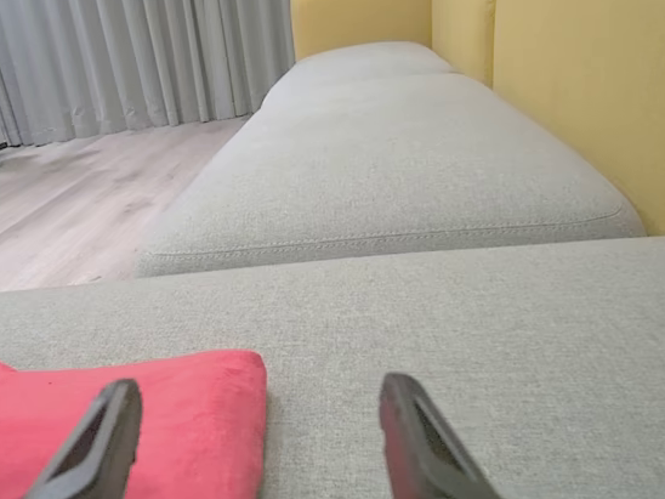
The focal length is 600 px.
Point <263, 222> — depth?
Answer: Looks like 67.1 cm.
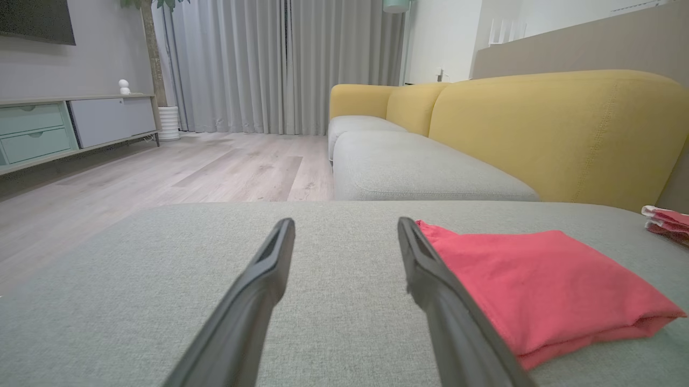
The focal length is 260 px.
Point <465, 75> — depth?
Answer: Looks like 181.5 cm.
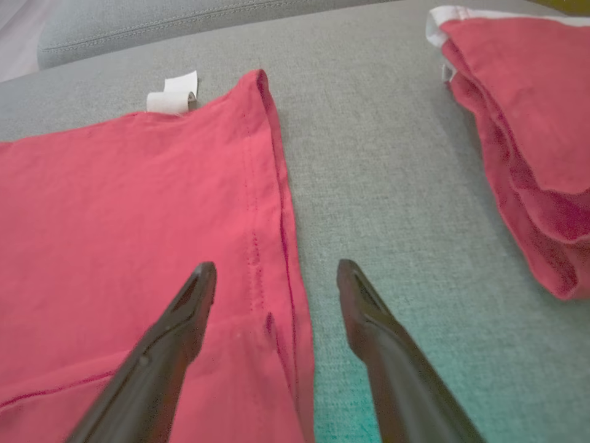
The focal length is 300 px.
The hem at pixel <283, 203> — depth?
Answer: Looks like 15.0 cm.
